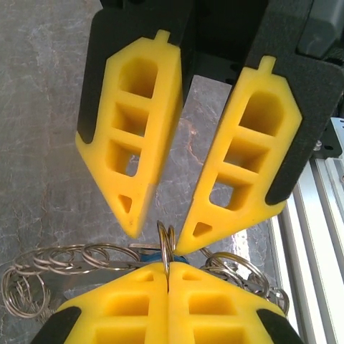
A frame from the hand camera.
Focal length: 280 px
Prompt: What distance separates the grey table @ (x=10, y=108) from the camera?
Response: The depth is 31.9 centimetres.

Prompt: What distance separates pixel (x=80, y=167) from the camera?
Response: The depth is 28.9 centimetres.

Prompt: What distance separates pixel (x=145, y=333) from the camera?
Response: The depth is 5.6 centimetres.

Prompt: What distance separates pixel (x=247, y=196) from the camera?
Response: The depth is 8.5 centimetres.

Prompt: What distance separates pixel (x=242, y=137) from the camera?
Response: The depth is 7.9 centimetres.

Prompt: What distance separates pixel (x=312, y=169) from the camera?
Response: The depth is 32.8 centimetres.

